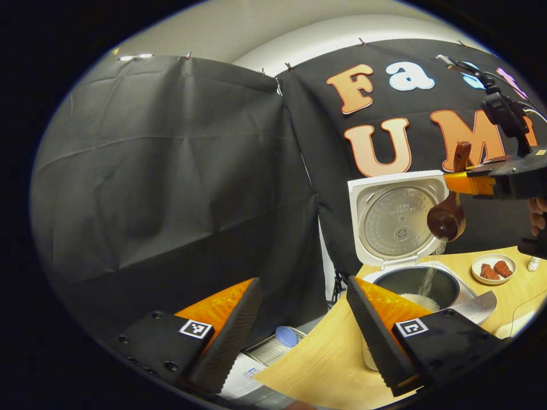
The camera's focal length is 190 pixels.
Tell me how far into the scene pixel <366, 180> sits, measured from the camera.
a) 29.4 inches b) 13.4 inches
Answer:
b
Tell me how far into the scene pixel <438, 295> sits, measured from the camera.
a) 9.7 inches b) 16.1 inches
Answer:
a
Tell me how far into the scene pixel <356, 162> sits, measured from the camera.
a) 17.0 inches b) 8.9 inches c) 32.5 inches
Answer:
c
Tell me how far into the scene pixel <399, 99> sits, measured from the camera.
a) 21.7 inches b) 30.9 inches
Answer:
a
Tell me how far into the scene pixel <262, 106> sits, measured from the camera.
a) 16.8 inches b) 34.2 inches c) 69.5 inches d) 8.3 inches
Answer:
b
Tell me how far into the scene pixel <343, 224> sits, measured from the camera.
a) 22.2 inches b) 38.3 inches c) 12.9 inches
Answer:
b
